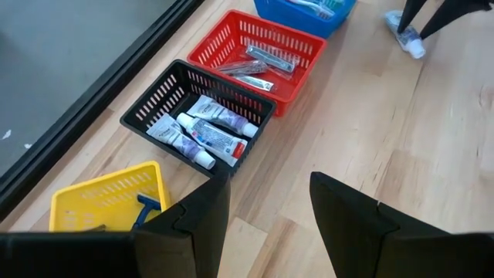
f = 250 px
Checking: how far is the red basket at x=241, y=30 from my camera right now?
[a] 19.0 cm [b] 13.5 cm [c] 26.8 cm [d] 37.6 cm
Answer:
d
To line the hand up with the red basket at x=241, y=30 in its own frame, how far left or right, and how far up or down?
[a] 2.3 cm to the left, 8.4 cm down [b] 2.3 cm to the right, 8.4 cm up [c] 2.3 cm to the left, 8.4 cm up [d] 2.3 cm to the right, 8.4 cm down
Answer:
c
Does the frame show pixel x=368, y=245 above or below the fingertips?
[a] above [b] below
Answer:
b
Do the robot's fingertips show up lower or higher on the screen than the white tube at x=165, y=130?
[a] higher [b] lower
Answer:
b
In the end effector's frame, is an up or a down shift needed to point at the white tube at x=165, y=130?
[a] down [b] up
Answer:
a
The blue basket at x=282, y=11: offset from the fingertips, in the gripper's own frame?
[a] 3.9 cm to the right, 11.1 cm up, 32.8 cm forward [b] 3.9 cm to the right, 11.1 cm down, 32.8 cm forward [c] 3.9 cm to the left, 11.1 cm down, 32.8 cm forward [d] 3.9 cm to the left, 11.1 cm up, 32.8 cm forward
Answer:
a
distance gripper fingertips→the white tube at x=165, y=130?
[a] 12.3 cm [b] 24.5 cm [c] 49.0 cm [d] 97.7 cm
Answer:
b
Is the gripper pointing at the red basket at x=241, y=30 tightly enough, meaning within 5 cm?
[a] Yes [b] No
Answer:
b
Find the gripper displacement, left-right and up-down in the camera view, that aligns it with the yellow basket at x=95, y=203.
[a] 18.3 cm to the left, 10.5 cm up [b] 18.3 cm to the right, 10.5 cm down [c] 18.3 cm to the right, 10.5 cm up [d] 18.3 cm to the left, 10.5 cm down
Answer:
d
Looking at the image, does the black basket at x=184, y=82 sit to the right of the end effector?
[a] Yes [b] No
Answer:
b
